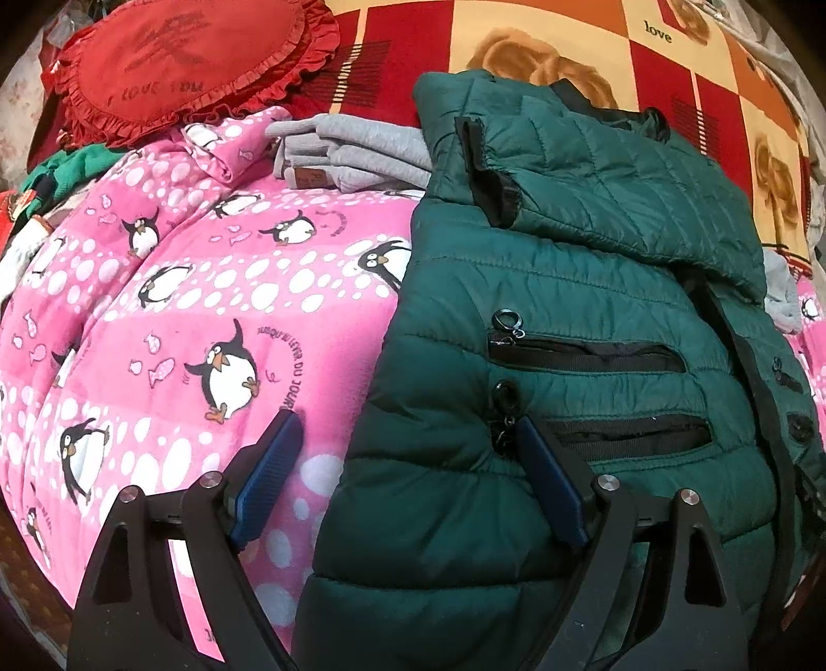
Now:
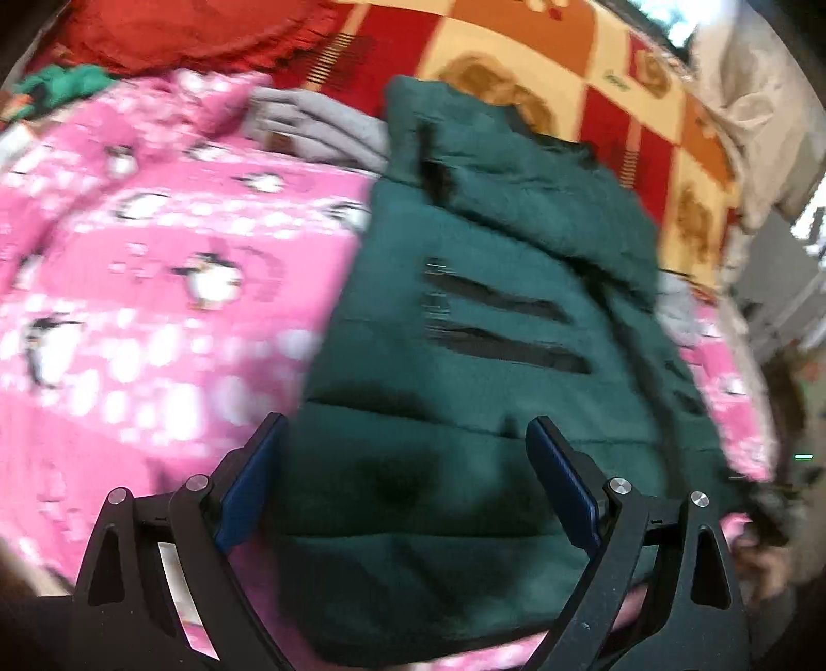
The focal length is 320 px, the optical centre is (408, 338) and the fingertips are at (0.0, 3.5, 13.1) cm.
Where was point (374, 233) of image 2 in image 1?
[418, 284]
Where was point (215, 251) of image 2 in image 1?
[231, 338]
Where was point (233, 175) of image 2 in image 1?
[260, 228]
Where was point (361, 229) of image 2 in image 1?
[399, 282]
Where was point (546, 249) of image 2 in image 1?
[639, 258]
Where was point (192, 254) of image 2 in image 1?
[206, 345]
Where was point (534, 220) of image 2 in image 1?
[618, 221]
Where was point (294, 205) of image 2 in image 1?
[324, 256]
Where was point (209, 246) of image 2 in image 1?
[225, 332]
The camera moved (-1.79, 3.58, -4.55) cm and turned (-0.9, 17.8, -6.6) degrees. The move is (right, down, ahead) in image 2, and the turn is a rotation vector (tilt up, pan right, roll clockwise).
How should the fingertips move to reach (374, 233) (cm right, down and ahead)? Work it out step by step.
Same point in image 1: (418, 284)
Lens distortion: small
Without the rotation = (418, 284) rotated by (0.9, -17.8, 6.6) degrees = (323, 272)
Shift in x = 323 − 374 = -51 px
Pixels from centre = 323 − 408 = -85 px
Depth = (focal length × move right − pixels from centre × move ahead) / shift = (320 × (-1.79) − (-85) × (-4.55)) / (-51) = (-572.8 − 386.75) / (-51) = -959.55 / (-51) = 18.8 cm
Right of the camera ≈ -2.1 cm
Down from the camera ≈ -6.5 cm
From the fingertips = (right, down, depth) − fingertips = (-2.1, -6.5, 18.8) − (0.0, 3.5, 13.1) = (-2.1, -10.0, 5.7) cm
Between the fingers? no
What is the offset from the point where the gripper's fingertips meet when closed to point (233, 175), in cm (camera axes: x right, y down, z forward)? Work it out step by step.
Same point in image 1: (260, 228)
Lens distortion: too large to triangulate
Depth by eye ≈ 23.0 cm
Right of the camera ≈ -15.8 cm
Down from the camera ≈ -14.7 cm
From the fingertips = (right, down, depth) − fingertips = (-15.8, -14.7, 23.0) − (0.0, 3.5, 13.1) = (-15.8, -18.2, 9.9) cm
Between the fingers? no
